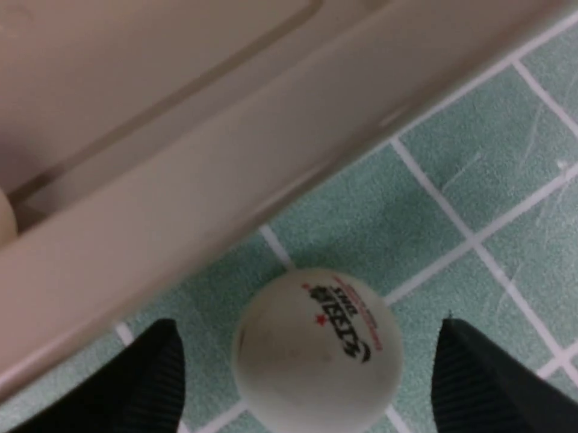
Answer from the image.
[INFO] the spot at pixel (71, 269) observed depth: 0.061 meters
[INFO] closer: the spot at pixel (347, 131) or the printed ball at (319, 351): the spot at pixel (347, 131)
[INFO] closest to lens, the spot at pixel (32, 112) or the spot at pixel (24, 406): the spot at pixel (24, 406)
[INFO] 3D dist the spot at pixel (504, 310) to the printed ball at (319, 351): 0.068 meters
